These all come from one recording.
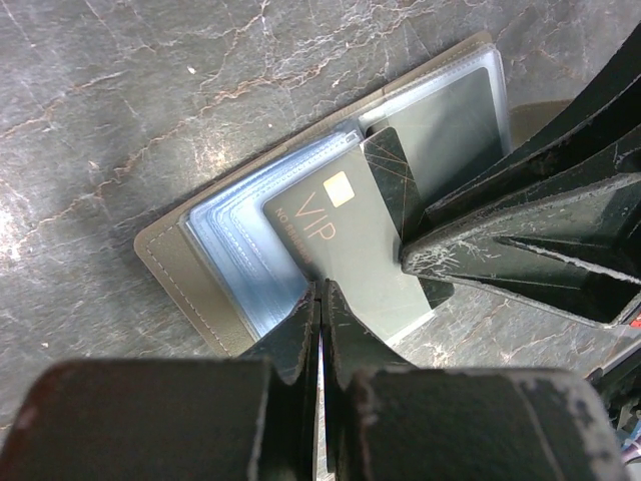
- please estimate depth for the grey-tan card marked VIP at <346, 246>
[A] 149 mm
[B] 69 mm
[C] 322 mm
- A
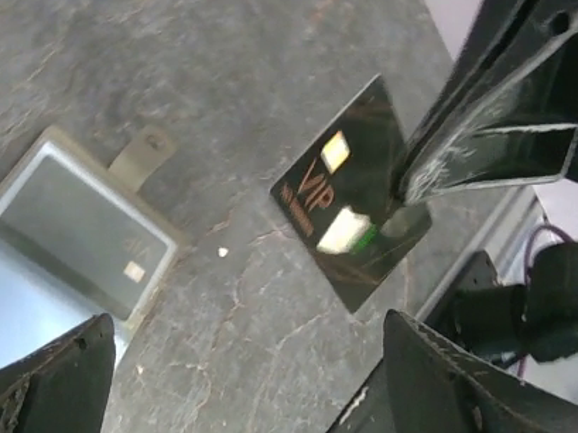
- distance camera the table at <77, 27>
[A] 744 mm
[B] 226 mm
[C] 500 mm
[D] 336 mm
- D
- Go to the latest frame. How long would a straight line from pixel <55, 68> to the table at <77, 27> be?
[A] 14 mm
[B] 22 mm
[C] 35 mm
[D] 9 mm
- C
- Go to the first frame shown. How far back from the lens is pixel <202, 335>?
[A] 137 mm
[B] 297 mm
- A
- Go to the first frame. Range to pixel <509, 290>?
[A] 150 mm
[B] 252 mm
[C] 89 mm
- A
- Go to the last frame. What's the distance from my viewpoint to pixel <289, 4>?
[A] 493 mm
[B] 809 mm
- A
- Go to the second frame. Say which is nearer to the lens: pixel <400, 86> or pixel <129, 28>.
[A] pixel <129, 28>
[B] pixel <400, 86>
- A
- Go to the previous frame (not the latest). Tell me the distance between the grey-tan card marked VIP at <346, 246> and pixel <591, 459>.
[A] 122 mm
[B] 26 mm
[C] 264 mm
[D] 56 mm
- A
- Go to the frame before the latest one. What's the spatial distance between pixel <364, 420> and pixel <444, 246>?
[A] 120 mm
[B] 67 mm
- A
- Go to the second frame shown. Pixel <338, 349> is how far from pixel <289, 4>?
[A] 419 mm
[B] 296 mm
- B
